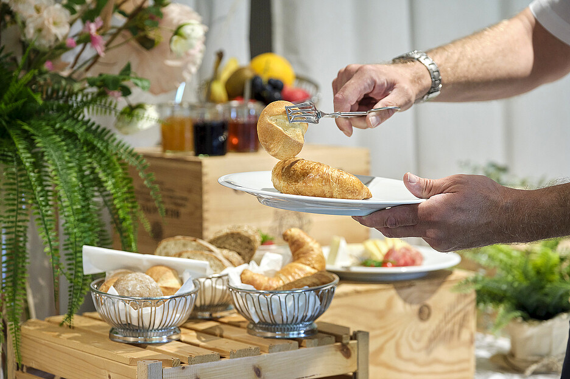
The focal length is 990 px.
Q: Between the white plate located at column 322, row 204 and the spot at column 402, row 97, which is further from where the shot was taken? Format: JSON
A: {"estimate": "spot at column 402, row 97"}
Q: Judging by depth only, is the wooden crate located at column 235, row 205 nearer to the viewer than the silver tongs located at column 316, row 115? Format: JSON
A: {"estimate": false}
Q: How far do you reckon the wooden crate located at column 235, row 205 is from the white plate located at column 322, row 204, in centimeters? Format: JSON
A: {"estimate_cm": 75.9}
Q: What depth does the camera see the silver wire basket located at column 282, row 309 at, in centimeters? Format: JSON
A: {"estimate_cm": 142.5}
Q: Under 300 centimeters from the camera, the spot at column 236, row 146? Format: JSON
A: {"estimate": true}
